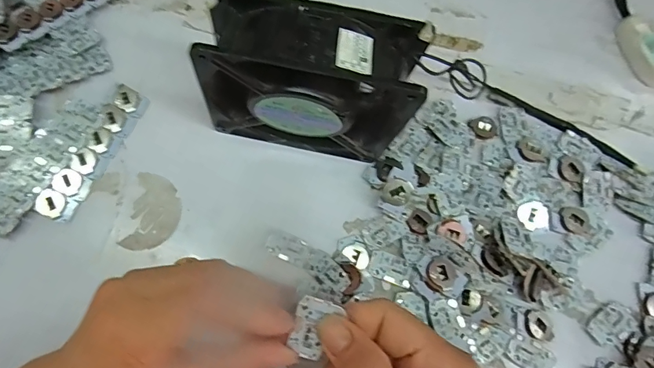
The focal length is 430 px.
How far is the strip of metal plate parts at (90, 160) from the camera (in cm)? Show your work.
Opposite edges: (132, 89), (45, 217)
True size ≈ 11.2 cm
Apparent size = √((132 - 45)² + (217 - 89)²) = 155 px
Distance = focal length × true size / apparent size = 430 × 11.2 / 155 = 31.1 cm
